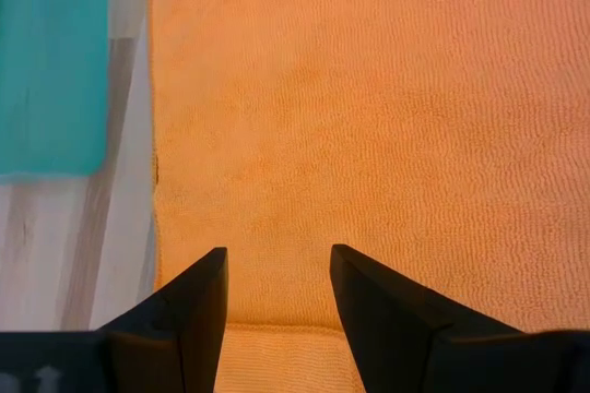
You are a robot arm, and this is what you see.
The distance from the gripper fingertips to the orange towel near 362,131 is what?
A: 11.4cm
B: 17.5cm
A
